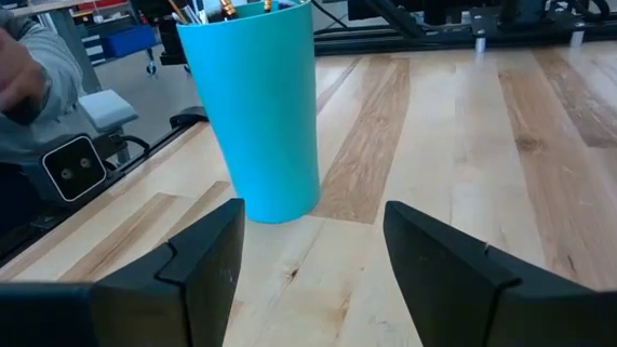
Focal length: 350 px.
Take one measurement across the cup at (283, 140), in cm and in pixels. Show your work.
True size ≈ 14.3 cm
Opposite edges: (241, 5), (306, 214)
Size in the image = sqrt((306 - 241)^2 + (214 - 5)^2) = 219 px
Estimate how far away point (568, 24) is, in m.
0.45
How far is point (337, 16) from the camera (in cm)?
78.7
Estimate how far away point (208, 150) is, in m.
0.34
